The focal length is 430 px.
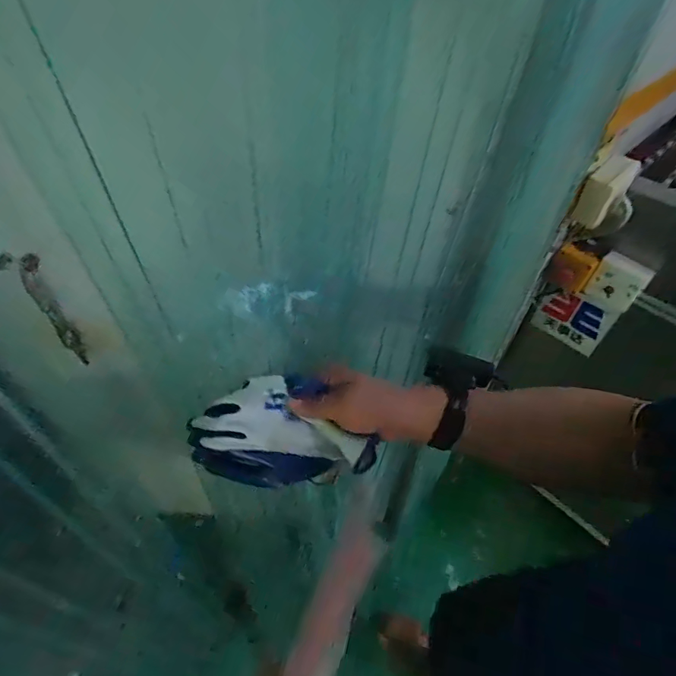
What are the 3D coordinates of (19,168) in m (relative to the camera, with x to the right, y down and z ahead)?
(-0.470, -0.251, 0.640)

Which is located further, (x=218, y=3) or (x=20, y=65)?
(x=20, y=65)

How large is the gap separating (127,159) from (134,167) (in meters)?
0.01

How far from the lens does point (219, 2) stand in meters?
0.40

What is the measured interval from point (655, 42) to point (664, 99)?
0.30 meters

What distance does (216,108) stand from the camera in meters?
0.51

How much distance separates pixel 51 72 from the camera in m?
0.55

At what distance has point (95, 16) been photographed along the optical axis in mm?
480

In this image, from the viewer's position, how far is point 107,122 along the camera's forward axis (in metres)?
0.58

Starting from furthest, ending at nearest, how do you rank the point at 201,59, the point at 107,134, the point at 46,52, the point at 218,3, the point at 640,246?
the point at 640,246, the point at 107,134, the point at 46,52, the point at 201,59, the point at 218,3

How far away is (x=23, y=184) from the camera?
25.85 inches

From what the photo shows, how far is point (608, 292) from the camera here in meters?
0.87

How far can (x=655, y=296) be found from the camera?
831mm

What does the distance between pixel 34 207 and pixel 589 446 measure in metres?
0.84

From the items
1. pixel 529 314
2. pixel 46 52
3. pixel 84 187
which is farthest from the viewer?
pixel 529 314

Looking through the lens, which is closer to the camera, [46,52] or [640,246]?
[46,52]

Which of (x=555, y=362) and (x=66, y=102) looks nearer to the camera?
(x=66, y=102)

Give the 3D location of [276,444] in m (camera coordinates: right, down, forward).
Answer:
(-0.058, 0.099, 0.404)

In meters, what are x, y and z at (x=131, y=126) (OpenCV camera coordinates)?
(-0.277, -0.284, 0.581)

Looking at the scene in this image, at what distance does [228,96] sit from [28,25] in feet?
0.84

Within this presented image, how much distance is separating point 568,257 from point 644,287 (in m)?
0.14

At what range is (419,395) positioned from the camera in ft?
1.44

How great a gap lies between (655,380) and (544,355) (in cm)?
25.9
